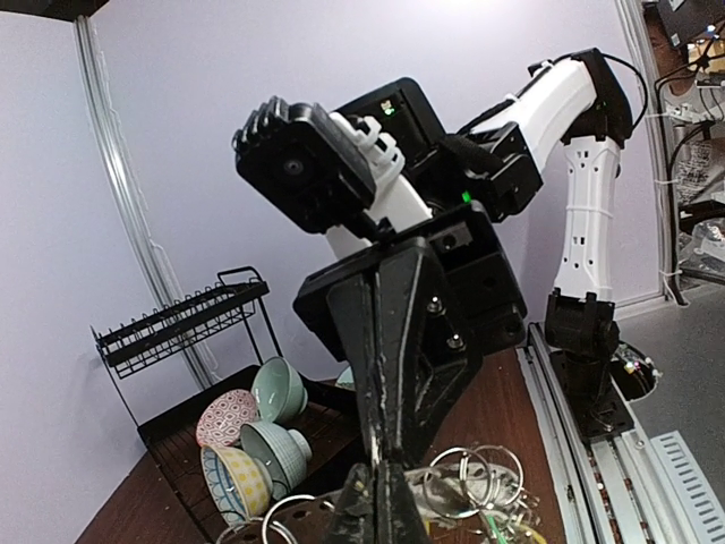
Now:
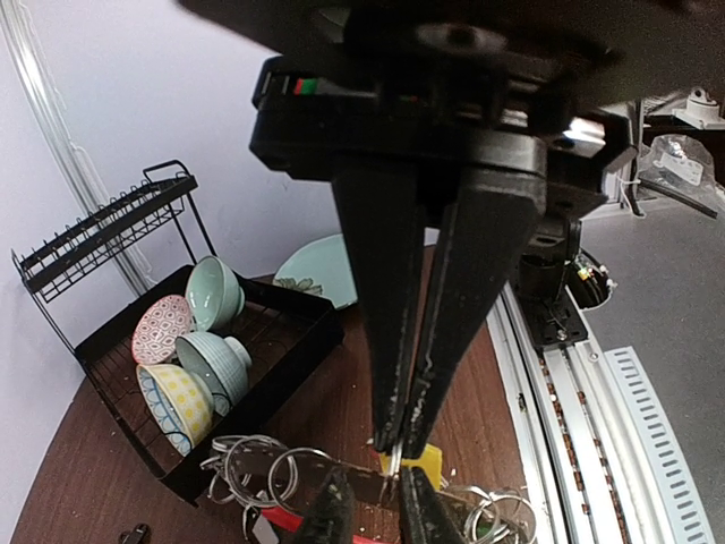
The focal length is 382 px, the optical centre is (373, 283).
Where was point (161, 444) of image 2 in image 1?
[215, 522]
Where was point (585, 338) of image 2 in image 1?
[631, 427]
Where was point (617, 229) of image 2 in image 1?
[662, 321]
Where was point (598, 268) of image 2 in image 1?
[644, 360]
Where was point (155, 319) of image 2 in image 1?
[220, 409]
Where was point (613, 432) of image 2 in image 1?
[659, 513]
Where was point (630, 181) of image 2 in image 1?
[672, 273]
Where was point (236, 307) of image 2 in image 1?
[299, 406]
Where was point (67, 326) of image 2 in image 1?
[135, 404]
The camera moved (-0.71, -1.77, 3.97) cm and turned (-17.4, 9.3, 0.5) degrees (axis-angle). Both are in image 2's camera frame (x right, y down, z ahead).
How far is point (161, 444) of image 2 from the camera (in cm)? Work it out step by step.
Match in image 1: (215, 522)
Lens distortion: too large to triangulate
Estimated depth ≈ 40.9 cm
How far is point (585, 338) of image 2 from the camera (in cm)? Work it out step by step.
Match in image 1: (631, 427)
Lens distortion: too large to triangulate
Estimated depth ≈ 40.1 cm
